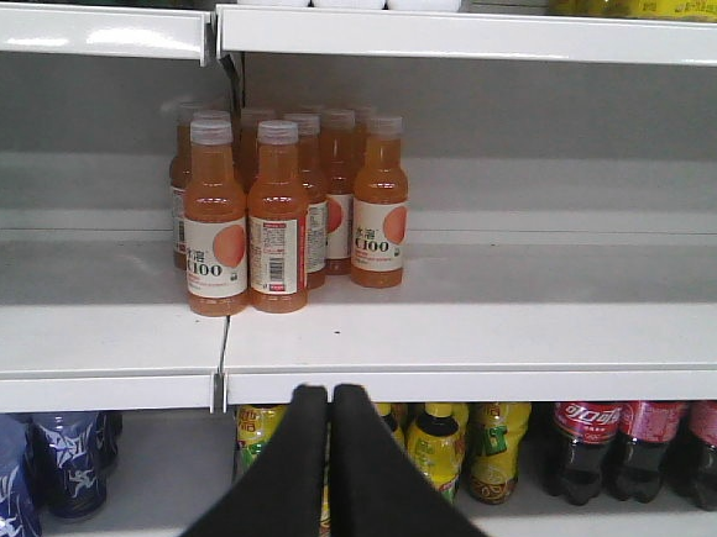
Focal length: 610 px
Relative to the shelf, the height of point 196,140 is 18.0 centimeters.
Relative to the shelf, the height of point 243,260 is 5.7 centimeters.
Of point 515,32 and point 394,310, point 515,32 is higher.
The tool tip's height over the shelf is 22.5 centimeters.
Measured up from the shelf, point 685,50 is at 28.1 centimeters.
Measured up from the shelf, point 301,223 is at 9.8 centimeters.
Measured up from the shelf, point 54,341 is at 0.0 centimeters.
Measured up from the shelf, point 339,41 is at 27.8 centimeters.
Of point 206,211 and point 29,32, point 29,32 is higher.
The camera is 30.1 centimeters above the shelf.
